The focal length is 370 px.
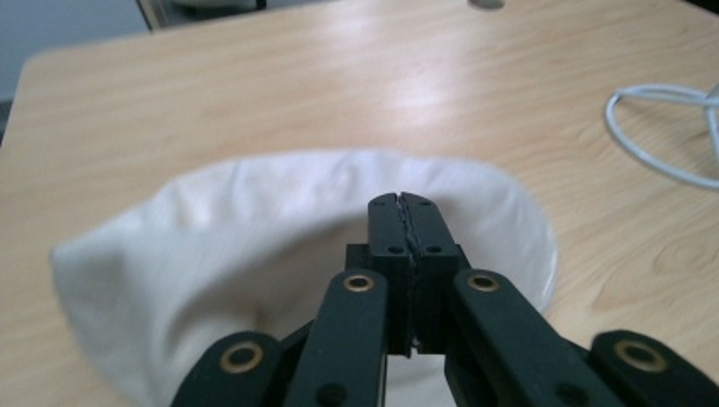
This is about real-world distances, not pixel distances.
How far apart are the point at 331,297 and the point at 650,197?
1.010 feet

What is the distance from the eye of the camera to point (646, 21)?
459 mm

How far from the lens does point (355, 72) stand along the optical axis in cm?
38.1

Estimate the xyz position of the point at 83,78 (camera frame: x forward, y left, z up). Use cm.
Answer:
(36.8, 27.8, 12.6)

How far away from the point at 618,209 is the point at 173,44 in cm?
46.3

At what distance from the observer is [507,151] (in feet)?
1.010

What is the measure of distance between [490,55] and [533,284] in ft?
0.928

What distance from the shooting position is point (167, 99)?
1.143 feet

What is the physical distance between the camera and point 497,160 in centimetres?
30.1

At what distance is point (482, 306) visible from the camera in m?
0.065

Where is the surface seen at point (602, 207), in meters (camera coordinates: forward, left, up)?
(0.270, -0.180, -0.003)

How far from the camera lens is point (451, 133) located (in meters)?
0.322

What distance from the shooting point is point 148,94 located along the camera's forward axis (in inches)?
13.91

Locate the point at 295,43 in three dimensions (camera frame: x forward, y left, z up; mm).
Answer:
(416, 72, 182)

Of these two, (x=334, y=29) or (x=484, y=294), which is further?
(x=334, y=29)

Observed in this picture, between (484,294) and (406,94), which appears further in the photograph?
(406,94)

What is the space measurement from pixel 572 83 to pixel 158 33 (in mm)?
462

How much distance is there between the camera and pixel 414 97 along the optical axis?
354 millimetres

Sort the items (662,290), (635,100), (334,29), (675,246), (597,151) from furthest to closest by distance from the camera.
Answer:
1. (334,29)
2. (635,100)
3. (597,151)
4. (675,246)
5. (662,290)

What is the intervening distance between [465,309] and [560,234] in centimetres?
22.4

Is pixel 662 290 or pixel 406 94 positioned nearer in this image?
pixel 662 290

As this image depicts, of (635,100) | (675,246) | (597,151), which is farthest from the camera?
(635,100)

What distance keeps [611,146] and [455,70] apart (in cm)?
16.3
